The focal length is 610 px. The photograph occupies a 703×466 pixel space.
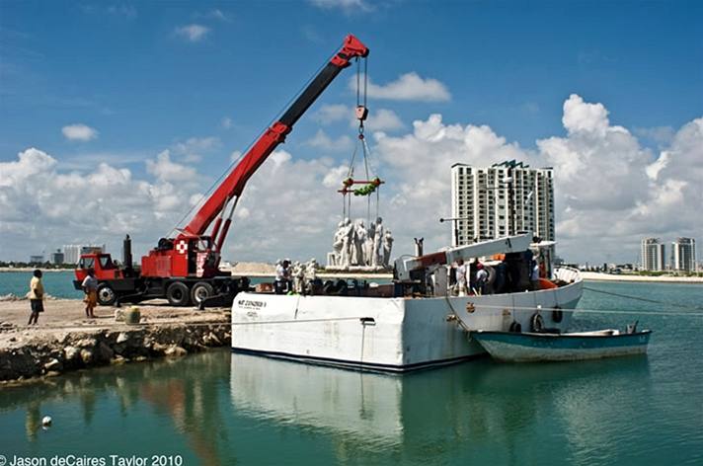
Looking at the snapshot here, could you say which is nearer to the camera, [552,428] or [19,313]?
[552,428]

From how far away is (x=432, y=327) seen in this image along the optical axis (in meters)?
17.2

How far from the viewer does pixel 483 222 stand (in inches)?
1271

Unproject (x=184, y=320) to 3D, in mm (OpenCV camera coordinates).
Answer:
(-5962, 3113, 21688)

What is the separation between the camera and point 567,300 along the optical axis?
77.8 ft

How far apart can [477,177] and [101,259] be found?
2006 centimetres

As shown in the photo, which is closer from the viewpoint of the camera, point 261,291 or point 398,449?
point 398,449

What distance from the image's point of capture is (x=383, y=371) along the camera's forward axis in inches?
656

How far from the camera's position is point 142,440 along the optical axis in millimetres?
11672

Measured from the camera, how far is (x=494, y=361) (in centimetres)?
1889

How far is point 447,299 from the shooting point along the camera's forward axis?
57.2 feet

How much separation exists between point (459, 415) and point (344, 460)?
388 centimetres

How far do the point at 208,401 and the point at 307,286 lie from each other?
5.11 meters

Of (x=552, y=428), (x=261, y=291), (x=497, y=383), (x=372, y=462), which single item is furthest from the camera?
(x=261, y=291)

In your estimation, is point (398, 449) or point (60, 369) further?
point (60, 369)

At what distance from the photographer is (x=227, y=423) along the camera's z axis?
12984 millimetres

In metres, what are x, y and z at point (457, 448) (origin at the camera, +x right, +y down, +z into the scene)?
(2.01, 4.09, 11.55)

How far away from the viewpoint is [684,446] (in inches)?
453

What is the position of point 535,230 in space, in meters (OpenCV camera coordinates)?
(11.96, -0.16, 39.53)

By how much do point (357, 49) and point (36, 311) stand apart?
49.8ft

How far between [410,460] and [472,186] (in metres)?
24.2

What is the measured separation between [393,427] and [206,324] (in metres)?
10.7

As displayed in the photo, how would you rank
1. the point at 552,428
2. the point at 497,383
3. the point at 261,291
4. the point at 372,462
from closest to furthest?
the point at 372,462 < the point at 552,428 < the point at 497,383 < the point at 261,291
